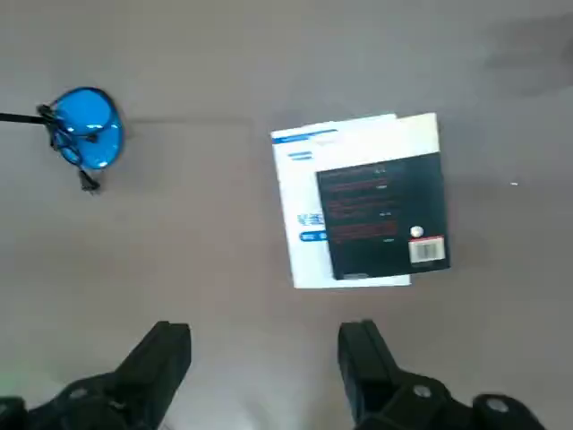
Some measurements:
The spot at column 225, row 279 is how far from the camera? In centimeters, please. Round it. around 62 cm
Where along the depth axis is the barcoded black-and-cream book at pixel column 385, row 215, counting from the camera? In centimeters, please. Round it. around 47 cm
i need the depth for the spot at column 72, row 119
In centimeters, please. Round it. around 60 cm
Depth estimate for the spot at column 259, row 158, please. In centimeters, please. Round it. around 55 cm
Which is at less depth: the spot at column 133, row 35 or the spot at column 552, row 164? the spot at column 552, row 164
From the camera, how far is the spot at column 34, row 372? In centimeters, please. Round it. around 81 cm
Give me the range from the camera to the spot at column 67, row 29. In centimeters, please. Round it. around 59 cm
